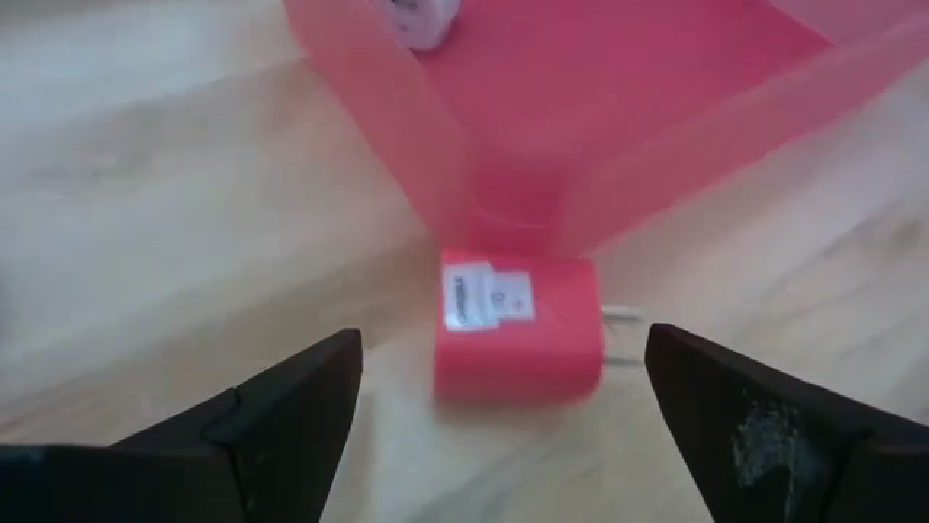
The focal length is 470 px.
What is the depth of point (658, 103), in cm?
20.0
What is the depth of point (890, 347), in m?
0.15
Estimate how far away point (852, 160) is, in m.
0.20
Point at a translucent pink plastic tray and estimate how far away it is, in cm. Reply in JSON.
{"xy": [610, 118], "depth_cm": 19.3}
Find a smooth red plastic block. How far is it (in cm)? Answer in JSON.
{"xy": [518, 327], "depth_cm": 10.4}
